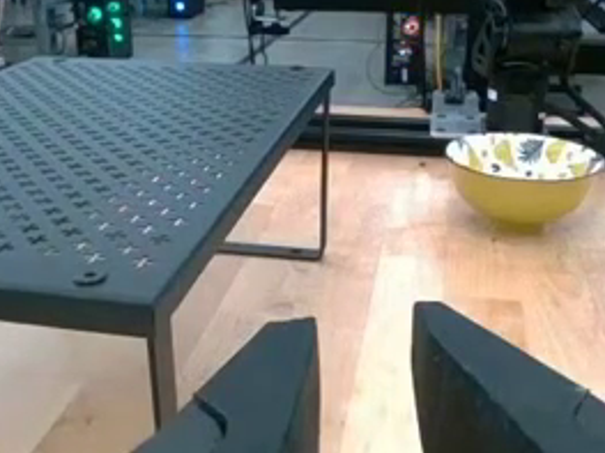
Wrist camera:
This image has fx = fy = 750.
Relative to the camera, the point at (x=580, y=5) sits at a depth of 646 millimetres.
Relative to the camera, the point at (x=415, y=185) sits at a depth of 657 millimetres.
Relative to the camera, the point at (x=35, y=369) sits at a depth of 405 millimetres.
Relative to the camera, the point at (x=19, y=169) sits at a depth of 302 millimetres.
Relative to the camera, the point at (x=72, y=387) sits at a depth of 389 millimetres.
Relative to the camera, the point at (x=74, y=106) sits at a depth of 394 millimetres.
